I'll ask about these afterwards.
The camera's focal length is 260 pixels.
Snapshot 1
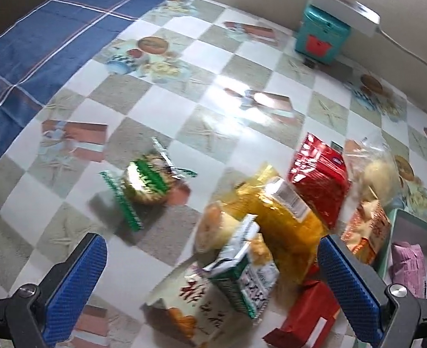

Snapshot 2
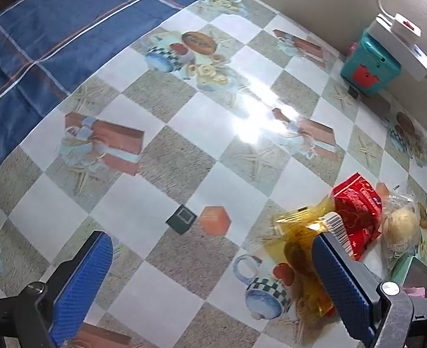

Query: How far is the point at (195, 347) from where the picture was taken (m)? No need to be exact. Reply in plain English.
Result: Somewhere near 0.20 m.
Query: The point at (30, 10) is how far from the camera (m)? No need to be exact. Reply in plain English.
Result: About 0.29 m.
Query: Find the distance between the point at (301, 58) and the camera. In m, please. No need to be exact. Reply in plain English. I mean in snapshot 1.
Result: The point at (301, 58) sits about 0.40 m away.
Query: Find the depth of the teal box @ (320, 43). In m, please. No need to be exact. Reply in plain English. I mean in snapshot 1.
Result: Estimated at 0.37 m.
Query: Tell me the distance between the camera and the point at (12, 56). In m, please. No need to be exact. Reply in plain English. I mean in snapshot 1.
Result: Depth: 0.32 m.
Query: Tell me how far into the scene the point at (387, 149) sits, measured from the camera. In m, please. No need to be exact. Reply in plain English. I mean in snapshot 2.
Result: 0.35 m from the camera.
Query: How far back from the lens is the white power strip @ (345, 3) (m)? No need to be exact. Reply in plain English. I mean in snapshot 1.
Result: Depth: 0.30 m.
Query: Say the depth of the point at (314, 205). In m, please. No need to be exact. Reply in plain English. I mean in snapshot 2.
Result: Around 0.28 m.
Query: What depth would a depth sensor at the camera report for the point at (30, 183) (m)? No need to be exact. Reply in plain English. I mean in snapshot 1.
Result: Roughly 0.24 m from the viewpoint.
